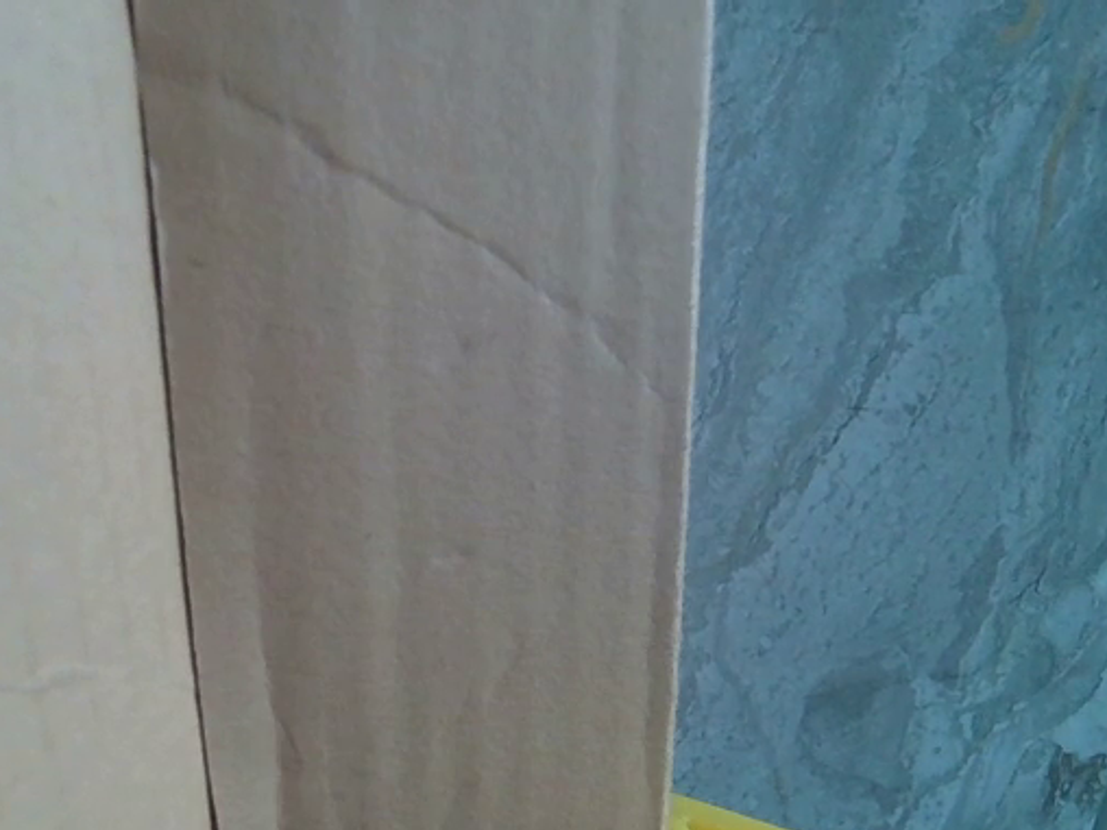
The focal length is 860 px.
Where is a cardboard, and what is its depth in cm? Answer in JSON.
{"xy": [426, 205], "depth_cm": 5.4}
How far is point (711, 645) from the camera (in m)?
0.186
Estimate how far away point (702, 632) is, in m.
0.185
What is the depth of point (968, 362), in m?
0.182
